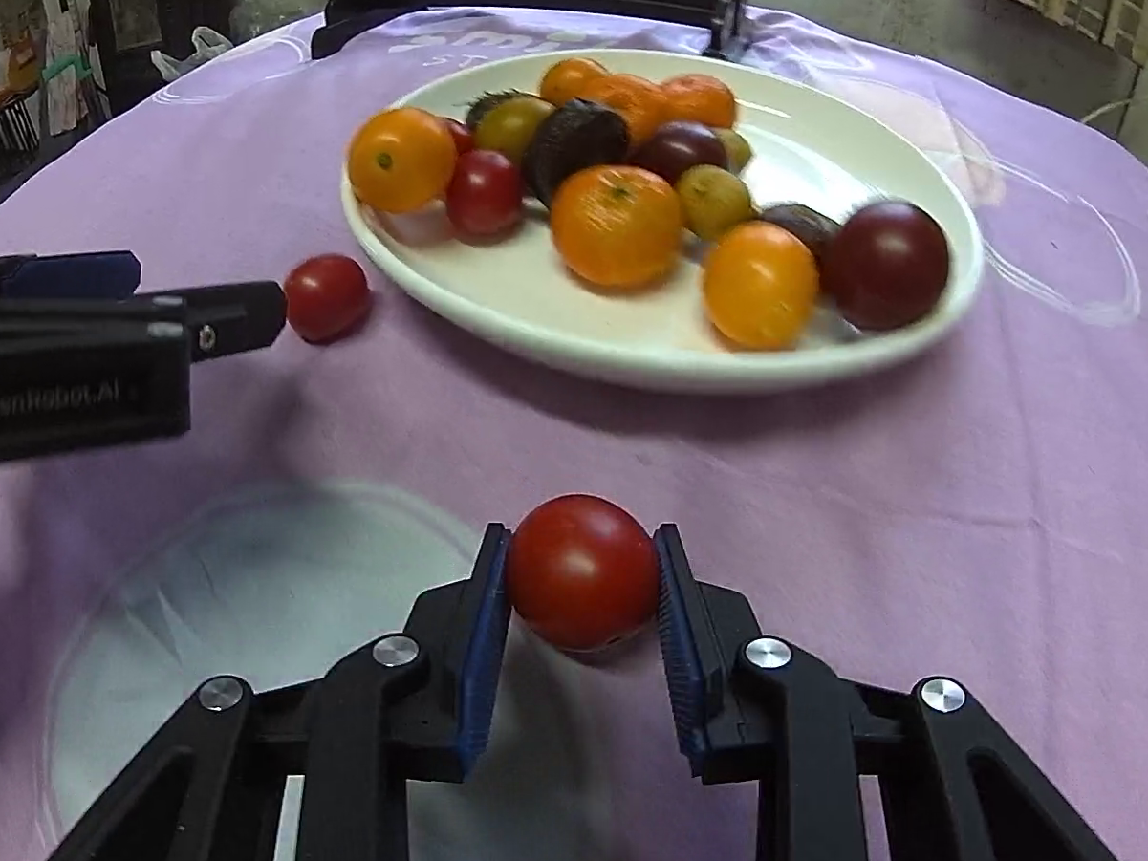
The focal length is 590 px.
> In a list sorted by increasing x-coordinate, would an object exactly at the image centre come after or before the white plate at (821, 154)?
before
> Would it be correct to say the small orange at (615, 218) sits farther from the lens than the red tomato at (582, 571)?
yes
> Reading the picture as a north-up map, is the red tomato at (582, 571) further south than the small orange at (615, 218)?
yes
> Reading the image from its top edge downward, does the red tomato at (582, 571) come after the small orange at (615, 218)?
yes
